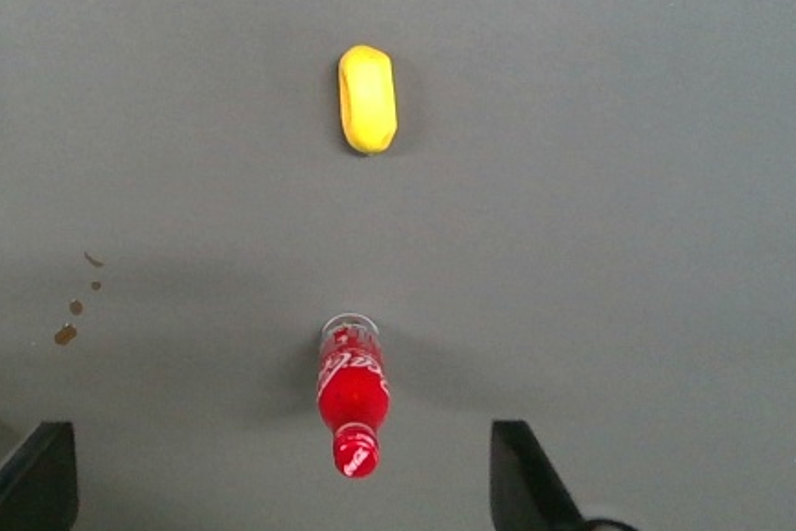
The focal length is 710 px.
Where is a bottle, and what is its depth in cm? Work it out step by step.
Location: (354, 389)
Edges: (317, 396), (388, 396)
Span in the image = 388 - 317 = 71 px
True span: about 5.0 cm
Distance from the camera = focal length * true span / span in the image = 710 * 5.0 / 71 = 50.0 cm
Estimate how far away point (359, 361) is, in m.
0.52
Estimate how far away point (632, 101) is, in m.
0.58
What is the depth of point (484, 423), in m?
0.63
